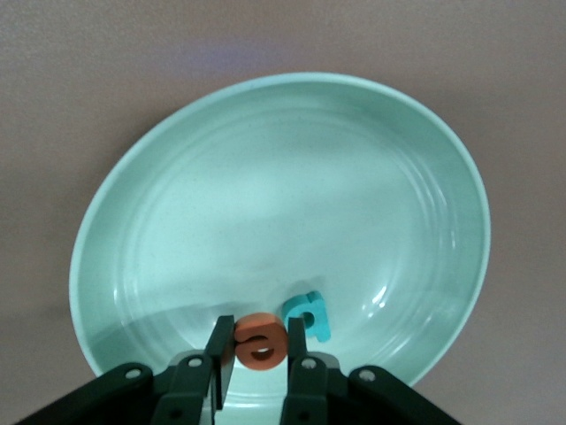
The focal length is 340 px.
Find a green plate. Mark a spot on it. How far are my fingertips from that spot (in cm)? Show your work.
Where the fingertips would meet: pixel (262, 338), depth ~ 16.4 cm
Green plate: pixel (177, 221), depth ~ 15.5 cm
Ahead = object depth - fingertip depth = 15.5 - 16.4 = -0.9 cm
Right of the fingertips ~ -3.8 cm
Down from the fingertips ~ -5.6 cm
Total distance = sqrt(ahead**2 + right**2 + down**2) = sqrt((-0.9)**2 + (-3.8)**2 + (-5.6)**2) = 6.8 cm
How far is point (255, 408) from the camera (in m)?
0.199
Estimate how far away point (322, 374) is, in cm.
11.2
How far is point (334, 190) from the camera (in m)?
0.169
